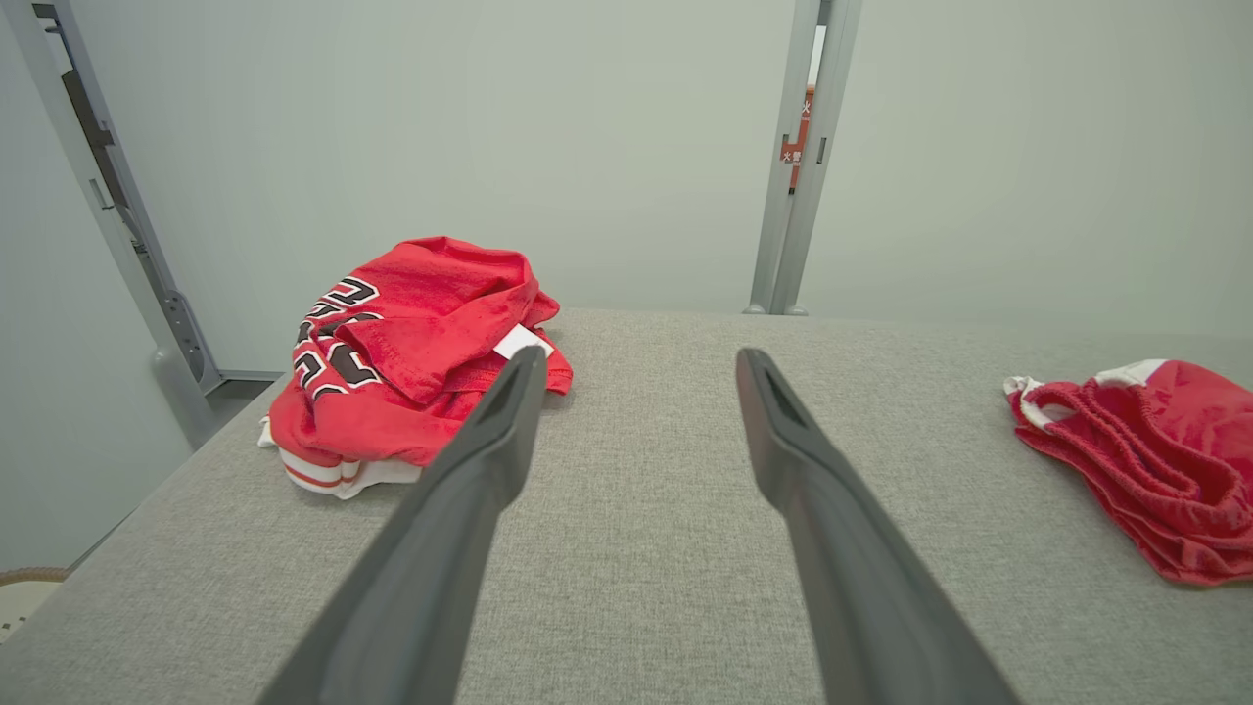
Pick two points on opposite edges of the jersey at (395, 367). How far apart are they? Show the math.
True size ≈ 20.6 cm
Edges: (258, 446), (539, 286)
Size in the image = sqrt((539 - 258)^2 + (446 - 286)^2) = 323 px
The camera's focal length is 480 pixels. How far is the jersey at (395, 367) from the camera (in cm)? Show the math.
Depth = focal length * true size / size in the image = 480 * 20.6 / 323 = 30.6 cm
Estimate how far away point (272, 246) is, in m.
0.735
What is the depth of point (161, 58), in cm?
60.7
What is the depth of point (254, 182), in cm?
68.9
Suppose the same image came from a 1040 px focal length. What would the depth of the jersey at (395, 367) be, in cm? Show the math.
Depth = focal length * true size / size in the image = 1040 * 20.6 / 323 = 66.3 cm
